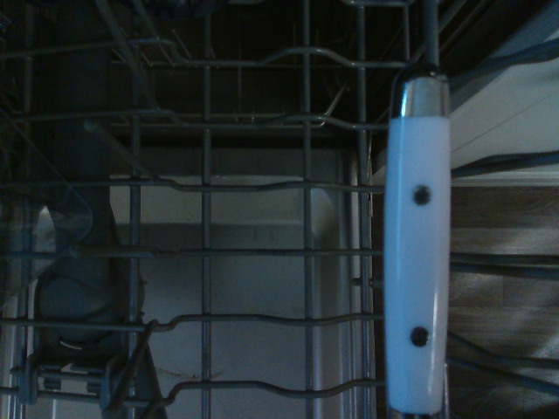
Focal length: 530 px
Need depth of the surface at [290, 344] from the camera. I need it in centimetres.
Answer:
57.1
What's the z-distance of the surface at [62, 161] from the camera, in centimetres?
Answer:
23.6
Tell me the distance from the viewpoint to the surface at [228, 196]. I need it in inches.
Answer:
22.8
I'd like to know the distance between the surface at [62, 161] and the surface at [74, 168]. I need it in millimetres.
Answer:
6
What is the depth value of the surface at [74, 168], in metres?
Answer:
0.236
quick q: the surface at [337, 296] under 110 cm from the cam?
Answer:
Yes
